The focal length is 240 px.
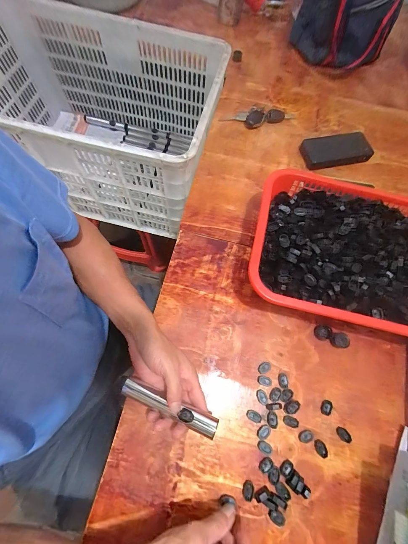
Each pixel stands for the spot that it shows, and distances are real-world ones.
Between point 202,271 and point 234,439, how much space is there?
0.898ft

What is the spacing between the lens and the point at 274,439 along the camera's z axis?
0.361 metres

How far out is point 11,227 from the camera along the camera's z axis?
0.240m

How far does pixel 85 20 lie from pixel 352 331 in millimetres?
936

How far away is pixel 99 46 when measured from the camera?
0.648 m

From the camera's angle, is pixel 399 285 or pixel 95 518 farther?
pixel 399 285

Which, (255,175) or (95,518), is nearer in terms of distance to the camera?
(95,518)

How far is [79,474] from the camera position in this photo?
1.325 ft

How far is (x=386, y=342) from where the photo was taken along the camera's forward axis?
42.4cm

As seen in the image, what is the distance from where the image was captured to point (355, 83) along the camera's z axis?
0.633 meters

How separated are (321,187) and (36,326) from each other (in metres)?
0.482

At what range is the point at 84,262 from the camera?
0.382m

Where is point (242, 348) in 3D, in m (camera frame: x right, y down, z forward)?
(0.065, 0.129, 0.410)

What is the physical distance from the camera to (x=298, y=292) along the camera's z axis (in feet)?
1.239

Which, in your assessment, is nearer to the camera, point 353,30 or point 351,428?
point 351,428

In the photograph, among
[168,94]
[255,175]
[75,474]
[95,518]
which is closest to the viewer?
[95,518]

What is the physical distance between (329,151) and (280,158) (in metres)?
0.108

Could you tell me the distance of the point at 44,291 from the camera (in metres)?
0.266

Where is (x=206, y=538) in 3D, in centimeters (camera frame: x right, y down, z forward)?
(0.3, 30.2, 27.4)

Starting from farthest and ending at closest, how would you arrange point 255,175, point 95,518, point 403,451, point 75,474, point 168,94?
point 168,94 → point 255,175 → point 75,474 → point 403,451 → point 95,518

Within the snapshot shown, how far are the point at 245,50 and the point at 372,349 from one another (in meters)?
0.833

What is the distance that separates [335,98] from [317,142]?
19.1 centimetres

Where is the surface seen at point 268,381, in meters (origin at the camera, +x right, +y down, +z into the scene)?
(0.103, 0.176, 0.387)
